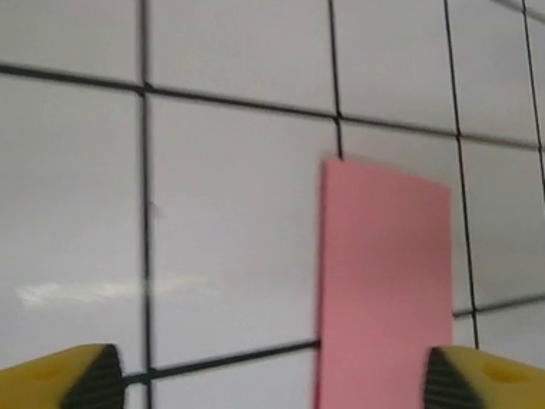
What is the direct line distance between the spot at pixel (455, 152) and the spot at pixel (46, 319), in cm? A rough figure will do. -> 24
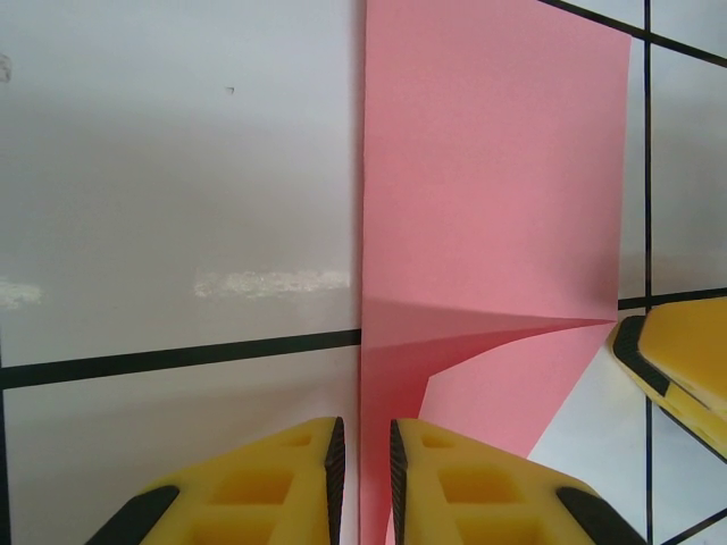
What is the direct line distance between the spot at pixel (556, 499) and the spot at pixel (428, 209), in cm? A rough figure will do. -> 8
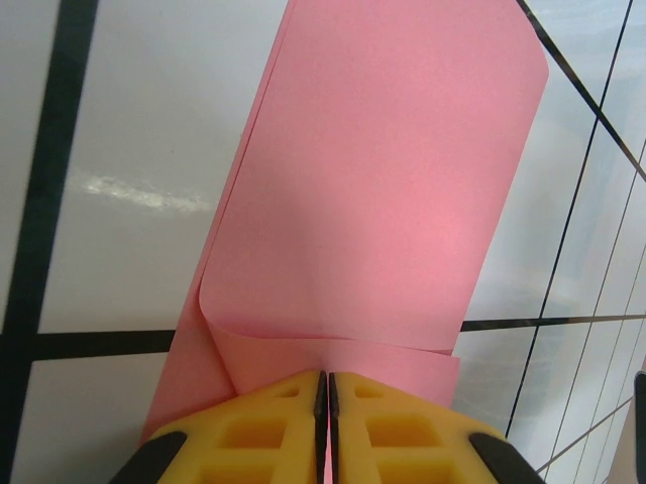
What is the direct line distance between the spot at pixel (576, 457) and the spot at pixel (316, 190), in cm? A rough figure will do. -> 37
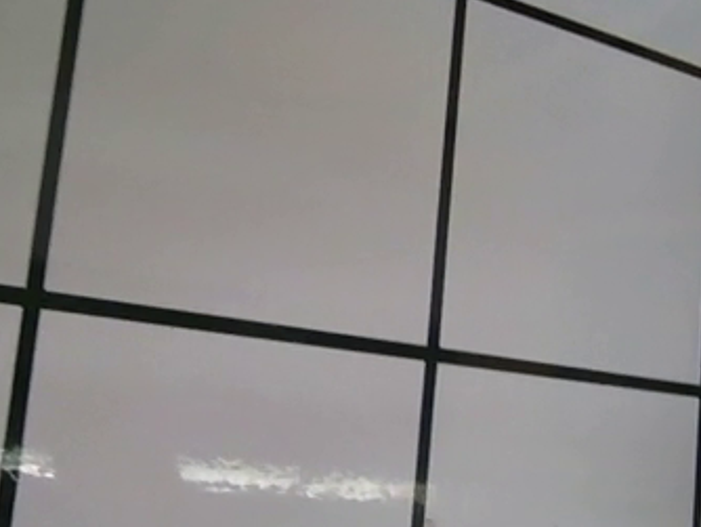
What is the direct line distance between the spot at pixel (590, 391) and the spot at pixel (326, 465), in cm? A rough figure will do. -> 9
